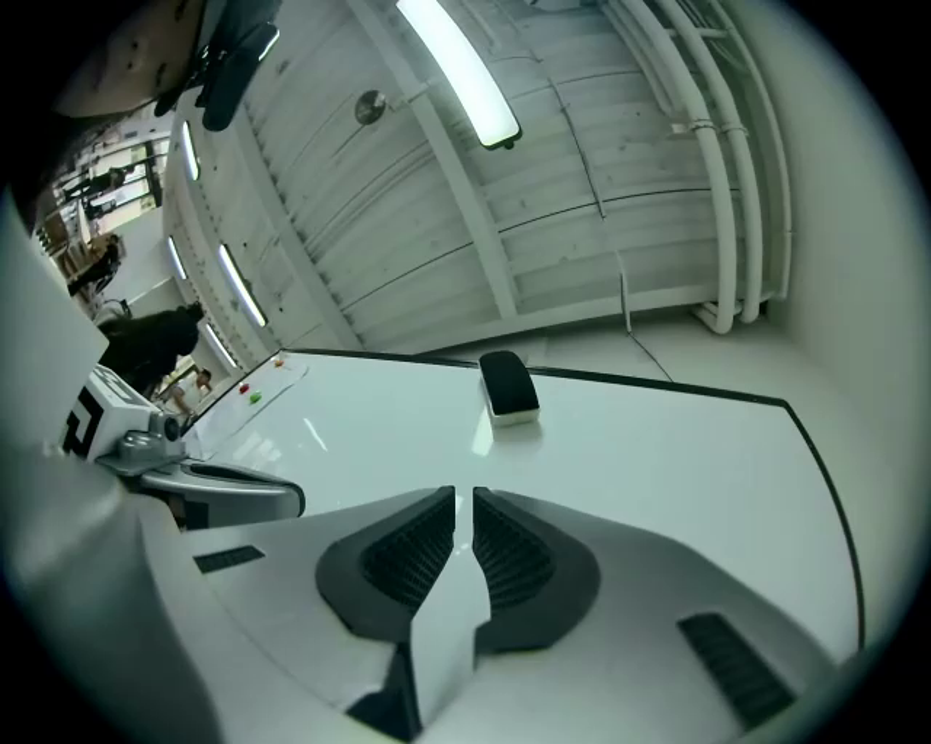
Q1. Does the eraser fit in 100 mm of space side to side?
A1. Yes

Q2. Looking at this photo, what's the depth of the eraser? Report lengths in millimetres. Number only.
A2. 241

